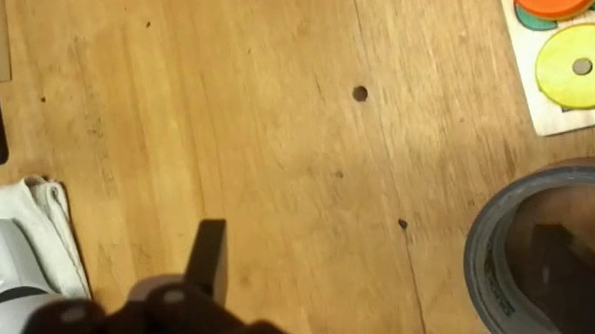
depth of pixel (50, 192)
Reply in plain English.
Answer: Somewhere near 18.9 inches.
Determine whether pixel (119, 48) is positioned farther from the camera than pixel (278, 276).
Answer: Yes
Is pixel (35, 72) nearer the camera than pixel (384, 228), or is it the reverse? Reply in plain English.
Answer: Looks like pixel (384, 228).
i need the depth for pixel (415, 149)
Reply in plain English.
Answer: The depth is 12.2 inches.
